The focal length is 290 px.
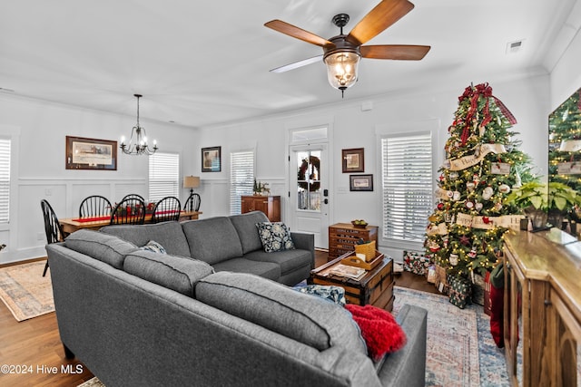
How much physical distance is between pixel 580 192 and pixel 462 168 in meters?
1.43

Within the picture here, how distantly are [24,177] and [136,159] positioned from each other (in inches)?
72.9

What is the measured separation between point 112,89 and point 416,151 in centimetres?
469

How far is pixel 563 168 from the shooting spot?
210cm

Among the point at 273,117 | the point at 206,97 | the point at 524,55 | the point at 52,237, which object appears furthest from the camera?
the point at 273,117

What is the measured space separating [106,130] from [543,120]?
23.3ft

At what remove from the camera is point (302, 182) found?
222 inches

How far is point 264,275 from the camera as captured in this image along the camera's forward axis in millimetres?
2676

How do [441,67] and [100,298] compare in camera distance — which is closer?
[100,298]

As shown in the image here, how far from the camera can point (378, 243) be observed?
4.73 metres

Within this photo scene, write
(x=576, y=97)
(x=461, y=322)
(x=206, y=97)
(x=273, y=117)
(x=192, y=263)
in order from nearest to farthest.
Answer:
(x=192, y=263) < (x=576, y=97) < (x=461, y=322) < (x=206, y=97) < (x=273, y=117)

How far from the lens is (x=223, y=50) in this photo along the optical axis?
3.13 meters

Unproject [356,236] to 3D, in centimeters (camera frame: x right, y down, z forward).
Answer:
(99, 64, 436)

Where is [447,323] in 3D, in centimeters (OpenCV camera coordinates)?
(144, 120, 268)

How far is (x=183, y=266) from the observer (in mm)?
1341

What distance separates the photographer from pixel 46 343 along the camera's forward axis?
7.66ft

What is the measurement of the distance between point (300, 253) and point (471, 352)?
1797 millimetres

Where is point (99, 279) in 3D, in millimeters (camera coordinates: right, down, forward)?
(-1017, 459, 1545)

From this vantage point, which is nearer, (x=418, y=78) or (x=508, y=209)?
(x=508, y=209)

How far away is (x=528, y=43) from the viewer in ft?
9.66

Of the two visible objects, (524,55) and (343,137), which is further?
(343,137)

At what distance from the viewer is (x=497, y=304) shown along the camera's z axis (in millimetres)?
2236

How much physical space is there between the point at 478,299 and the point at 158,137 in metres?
6.60
